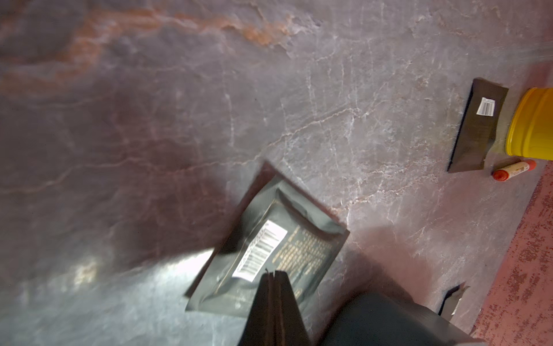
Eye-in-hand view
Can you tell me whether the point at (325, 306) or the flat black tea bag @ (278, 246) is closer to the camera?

The flat black tea bag @ (278, 246).

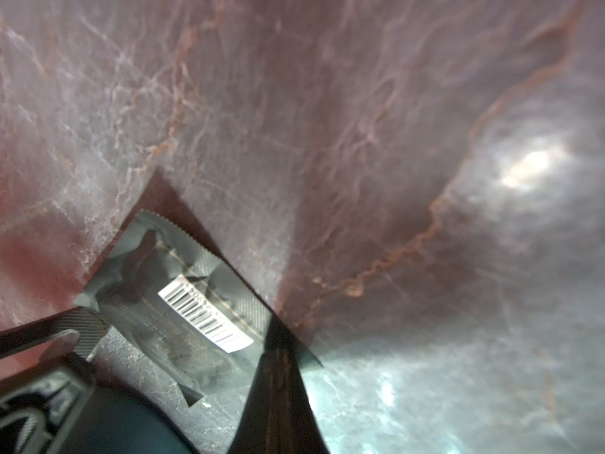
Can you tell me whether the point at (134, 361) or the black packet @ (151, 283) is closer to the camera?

The black packet @ (151, 283).

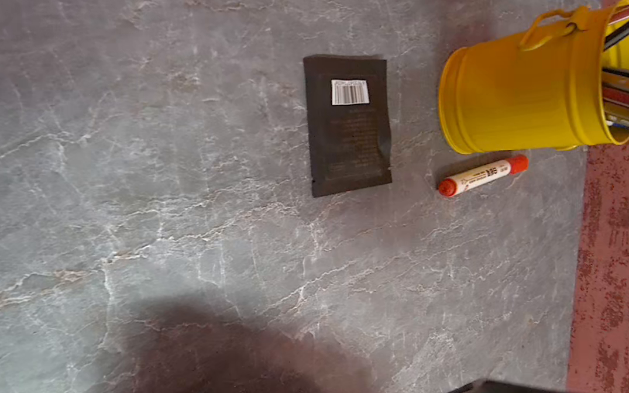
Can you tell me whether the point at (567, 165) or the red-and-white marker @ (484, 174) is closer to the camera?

The red-and-white marker @ (484, 174).

